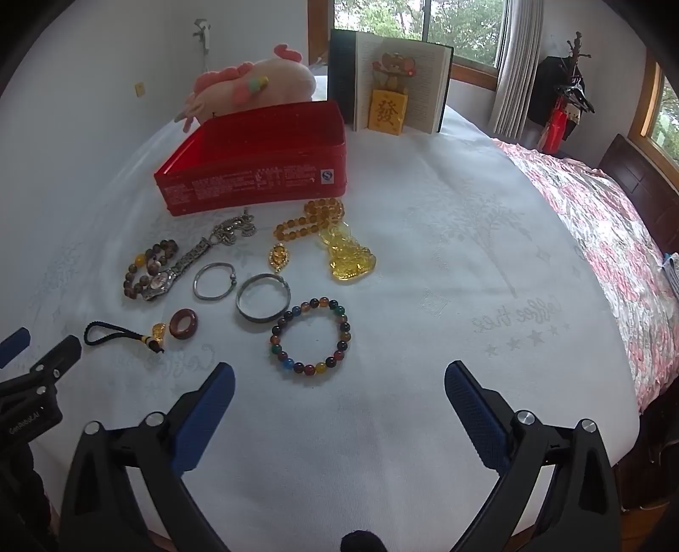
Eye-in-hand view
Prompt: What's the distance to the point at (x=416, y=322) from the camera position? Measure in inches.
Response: 8.0 inches

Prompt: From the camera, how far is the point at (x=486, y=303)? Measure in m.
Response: 0.212 metres

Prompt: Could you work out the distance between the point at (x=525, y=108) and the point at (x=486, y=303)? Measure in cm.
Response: 238.9 centimetres

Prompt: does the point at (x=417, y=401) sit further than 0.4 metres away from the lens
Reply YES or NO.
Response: NO

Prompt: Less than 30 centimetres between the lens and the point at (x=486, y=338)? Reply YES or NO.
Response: YES

